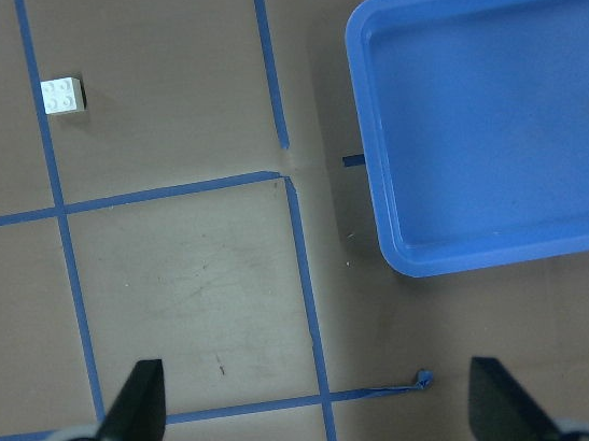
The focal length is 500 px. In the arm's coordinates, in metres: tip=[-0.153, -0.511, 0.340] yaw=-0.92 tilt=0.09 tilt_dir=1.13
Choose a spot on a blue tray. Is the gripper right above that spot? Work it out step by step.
Blue tray: pixel (487, 75)
Going straight down, the gripper lands at: (311, 230)
Error right in the image ≈ 0.176 m
Error up in the image ≈ 0.150 m
Image right, in the arm's axes = (cos(yaw), sin(yaw)) = (cos(-0.92), sin(-0.92)) = (0.606, -0.796)
Image up, in the arm's axes = (-sin(yaw), cos(yaw)) = (0.796, 0.606)
Move = error right × image right + error up × image up = 0.176 × (0.606, -0.796) + 0.150 × (0.796, 0.606) = (0.226, -0.049) m
Target = tip + move = (-0.153, -0.511) + (0.226, -0.049) = (0.073, -0.560) m
Length of the move = √(0.226² + (-0.049)²) = 0.231 m
Lined up (within 0.02 m)? 0.231 ≥ 0.02, so no
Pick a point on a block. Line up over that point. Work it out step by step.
Block: pixel (64, 97)
Going straight down, the gripper lands at: (311, 230)
Error right in the image ≈ -0.242 m
Error up in the image ≈ 0.141 m
Image right, in the arm's axes = (cos(yaw), sin(yaw)) = (cos(-0.92), sin(-0.92)) = (0.606, -0.796)
Image up, in the arm's axes = (-sin(yaw), cos(yaw)) = (0.796, 0.606)
Move = error right × image right + error up × image up = -0.242 × (0.606, -0.796) + 0.141 × (0.796, 0.606) = (-0.034, 0.278) m
Target = tip + move = (-0.153, -0.511) + (-0.034, 0.278) = (-0.187, -0.233) m
Length of the move = √((-0.034)² + 0.278²) = 0.280 m
Lined up already (within 0.02 m)? 0.280 ≥ 0.02, so no
